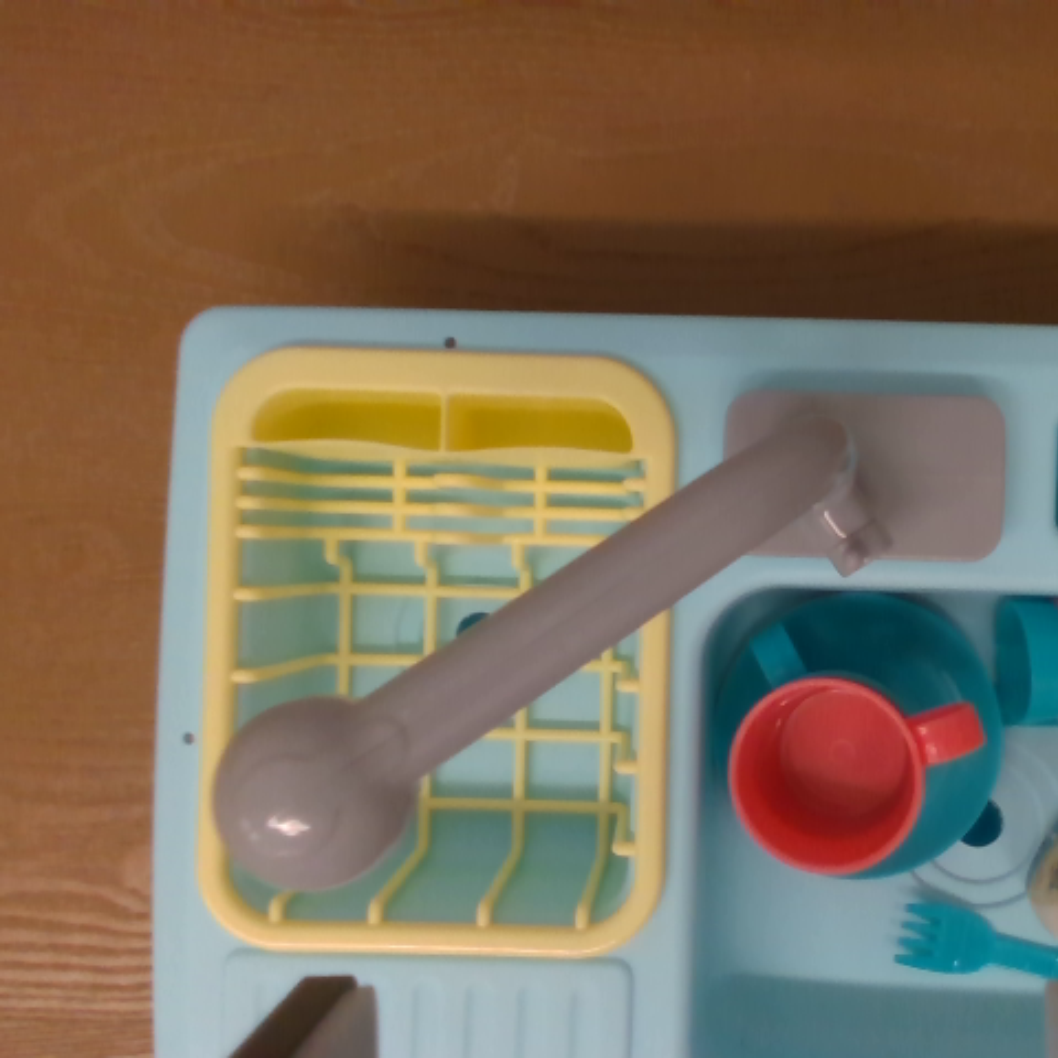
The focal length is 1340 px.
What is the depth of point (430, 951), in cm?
39.9
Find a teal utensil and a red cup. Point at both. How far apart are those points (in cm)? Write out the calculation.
Teal utensil: at (953, 937), depth: about 46.4 cm
Red cup: at (829, 761), depth: about 43.6 cm
Difference in the image plane: about 7.8 cm
Depth difference = 46.4 - 43.6 = 2.8 cm
Distance = sqrt(difference in the image plane^2 + depth difference^2) = sqrt(7.8^2 + 2.8^2) = 8.3 cm
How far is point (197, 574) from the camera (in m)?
0.41
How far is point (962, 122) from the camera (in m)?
0.51
